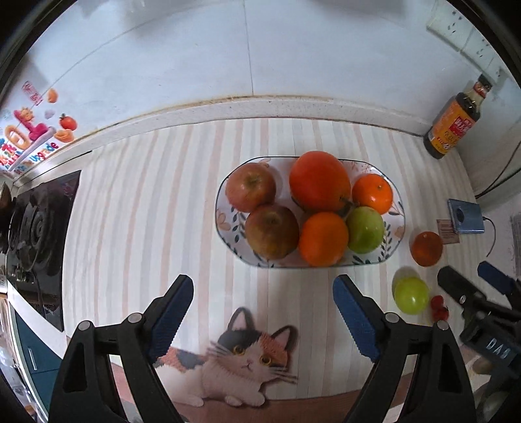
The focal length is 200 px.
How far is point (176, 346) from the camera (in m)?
0.231
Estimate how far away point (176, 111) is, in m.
0.309
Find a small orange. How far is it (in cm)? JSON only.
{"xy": [324, 235], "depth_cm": 20.2}
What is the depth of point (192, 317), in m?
0.245
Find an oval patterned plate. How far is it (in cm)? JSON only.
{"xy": [230, 221], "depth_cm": 26.6}
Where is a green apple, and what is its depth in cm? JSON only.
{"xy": [366, 226], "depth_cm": 21.2}
